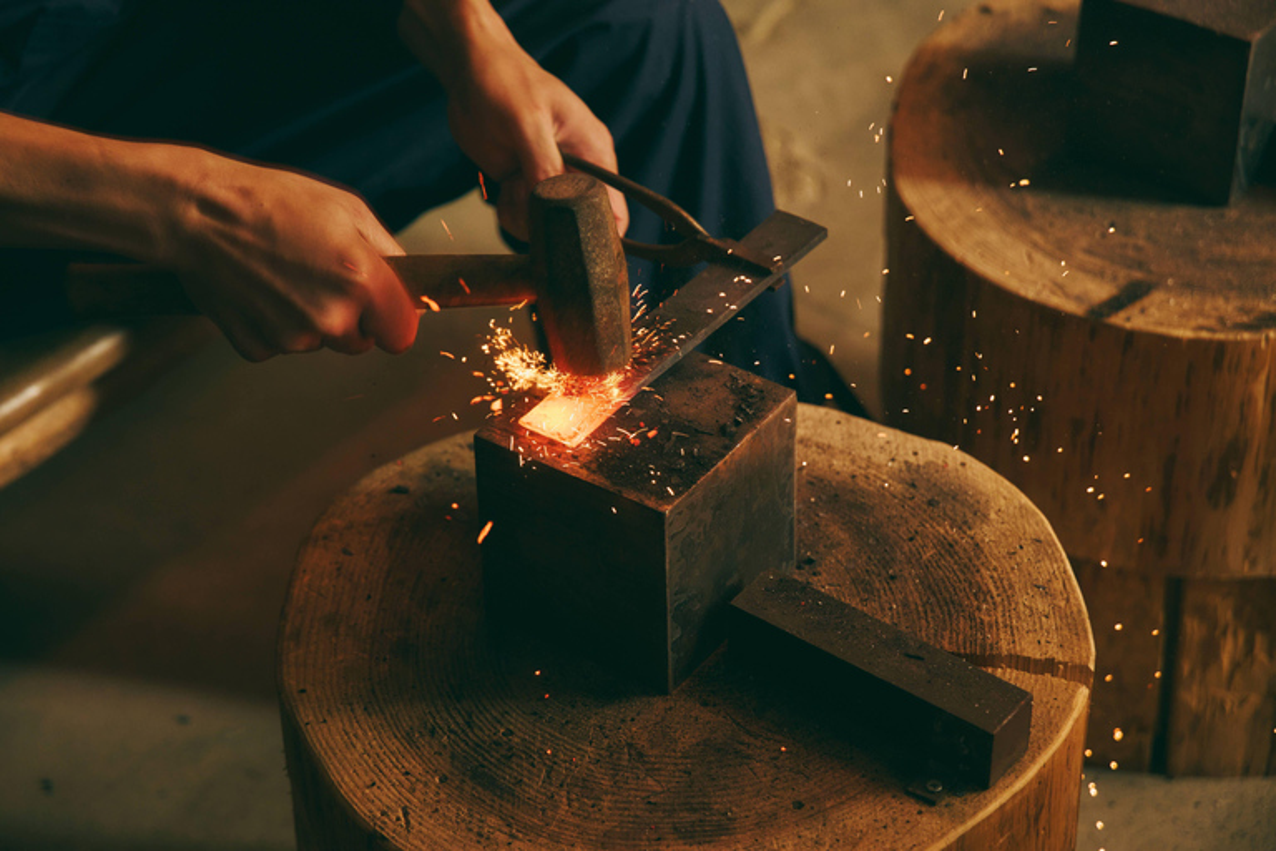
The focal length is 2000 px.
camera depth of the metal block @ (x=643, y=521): 105.6 centimetres
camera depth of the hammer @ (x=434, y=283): 117.8 centimetres
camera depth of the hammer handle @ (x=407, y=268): 118.5 centimetres
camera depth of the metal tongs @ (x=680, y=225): 124.0 centimetres
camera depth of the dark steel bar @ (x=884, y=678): 106.5 centimetres
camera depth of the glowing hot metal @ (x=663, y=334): 113.5 centimetres
